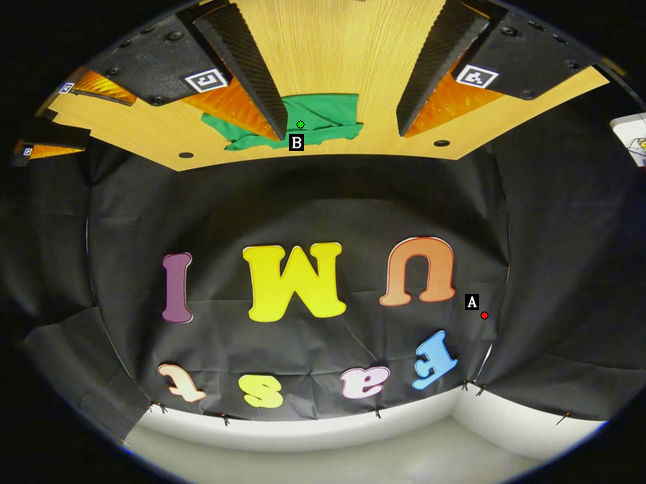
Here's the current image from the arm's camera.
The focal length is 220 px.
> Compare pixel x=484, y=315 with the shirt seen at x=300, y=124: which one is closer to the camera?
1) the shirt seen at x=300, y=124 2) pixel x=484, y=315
1
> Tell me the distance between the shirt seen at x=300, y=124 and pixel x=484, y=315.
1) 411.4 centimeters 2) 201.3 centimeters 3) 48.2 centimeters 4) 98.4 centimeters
4
